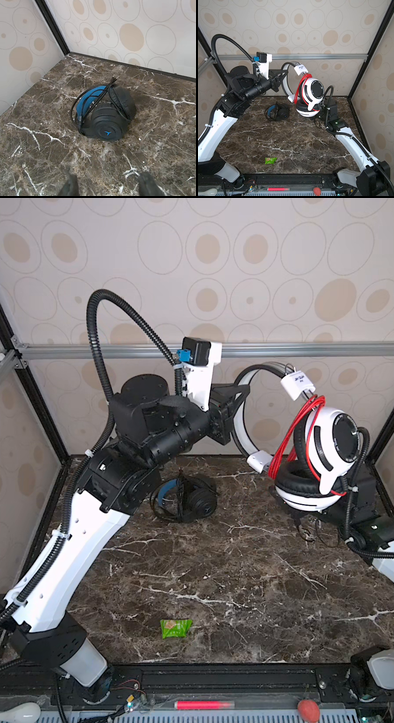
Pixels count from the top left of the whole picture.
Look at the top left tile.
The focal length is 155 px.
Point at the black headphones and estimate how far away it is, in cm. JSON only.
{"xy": [104, 114], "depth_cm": 37.4}
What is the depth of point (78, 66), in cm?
73.1
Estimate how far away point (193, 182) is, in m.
0.322
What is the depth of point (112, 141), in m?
0.433
